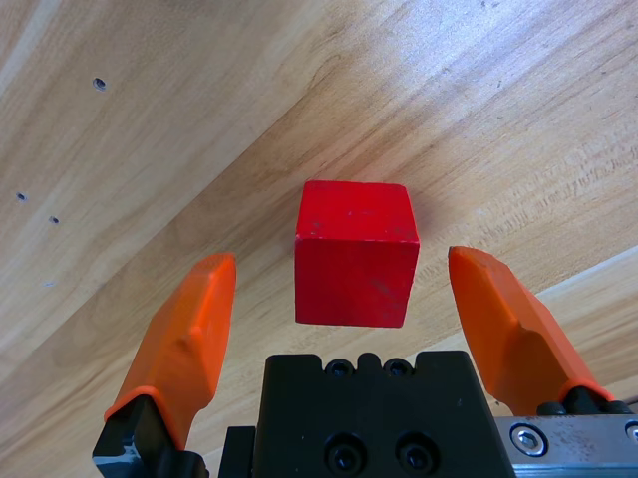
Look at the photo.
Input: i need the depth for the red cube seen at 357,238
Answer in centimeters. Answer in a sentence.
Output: The red cube seen at 357,238 appears at a camera distance of 12.4 centimeters.
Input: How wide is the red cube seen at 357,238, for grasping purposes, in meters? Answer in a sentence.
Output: The estimated width of the red cube seen at 357,238 is 0.039 meters.
